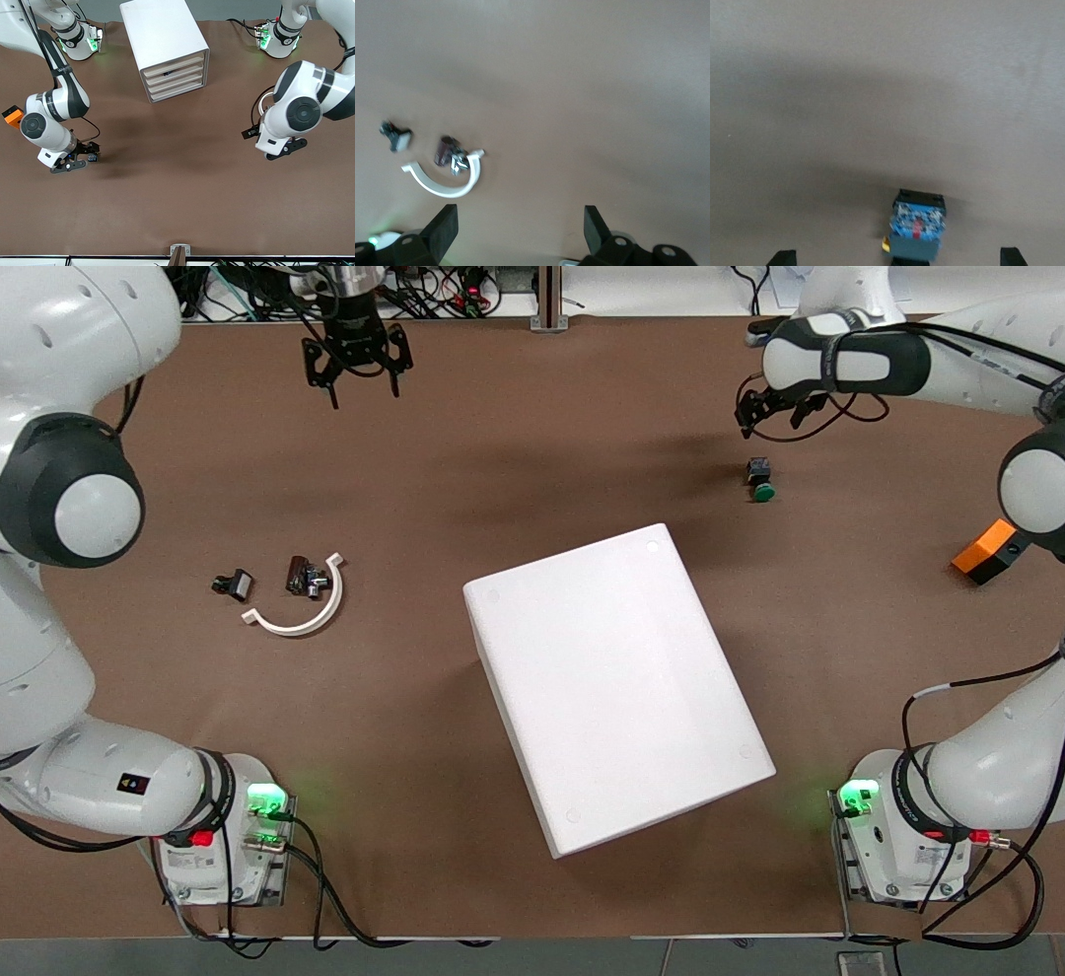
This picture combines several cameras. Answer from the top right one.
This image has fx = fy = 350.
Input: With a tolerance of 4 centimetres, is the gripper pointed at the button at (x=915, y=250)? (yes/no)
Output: yes
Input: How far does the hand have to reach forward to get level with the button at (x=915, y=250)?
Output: Estimated 5.9 centimetres.
